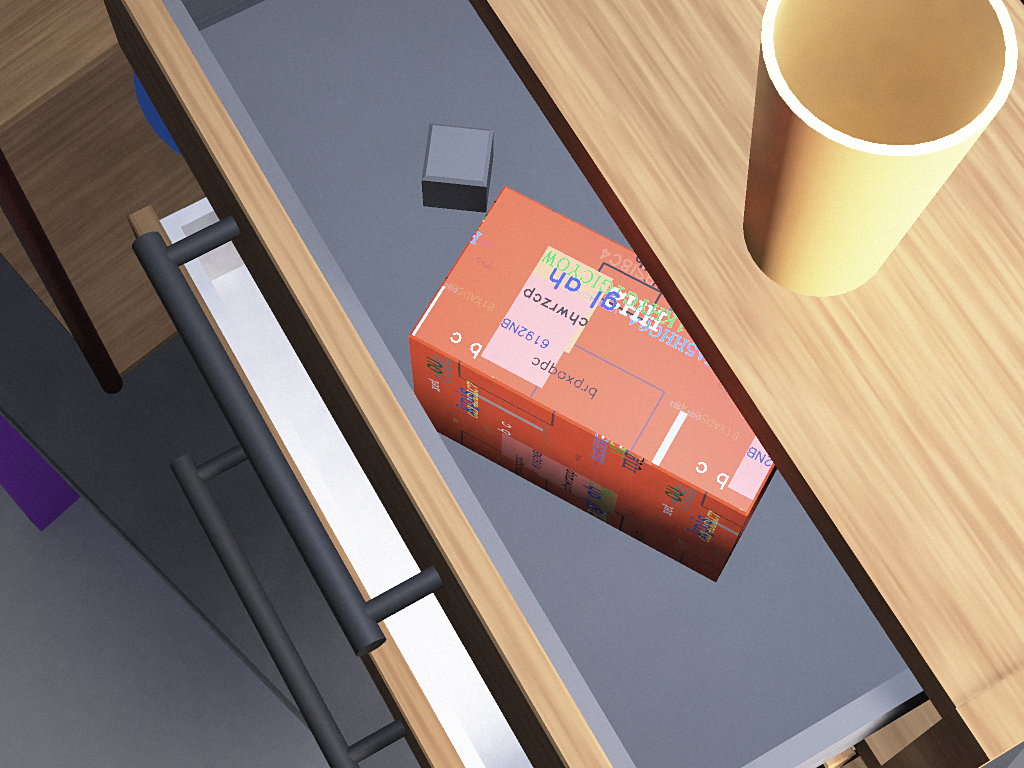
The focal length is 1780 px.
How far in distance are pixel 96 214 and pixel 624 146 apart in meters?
0.649

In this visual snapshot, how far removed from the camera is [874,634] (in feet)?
2.021

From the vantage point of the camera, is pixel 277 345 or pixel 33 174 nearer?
pixel 277 345

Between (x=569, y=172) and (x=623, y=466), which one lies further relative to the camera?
(x=569, y=172)

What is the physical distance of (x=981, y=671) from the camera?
510 millimetres

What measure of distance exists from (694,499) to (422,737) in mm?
219

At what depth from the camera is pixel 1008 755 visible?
3.387ft

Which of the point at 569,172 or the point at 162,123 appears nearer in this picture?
the point at 569,172

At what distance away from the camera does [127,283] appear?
3.695 feet

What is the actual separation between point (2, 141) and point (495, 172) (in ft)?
1.927

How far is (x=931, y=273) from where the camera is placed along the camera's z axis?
556 millimetres

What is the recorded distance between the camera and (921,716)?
23.98 inches

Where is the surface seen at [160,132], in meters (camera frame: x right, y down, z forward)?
(-0.225, -0.161, 1.143)

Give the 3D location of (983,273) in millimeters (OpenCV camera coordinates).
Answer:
(147, -34, 556)

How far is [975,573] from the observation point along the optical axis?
0.521 m

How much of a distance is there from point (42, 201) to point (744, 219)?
70.5cm

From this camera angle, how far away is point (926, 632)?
514mm
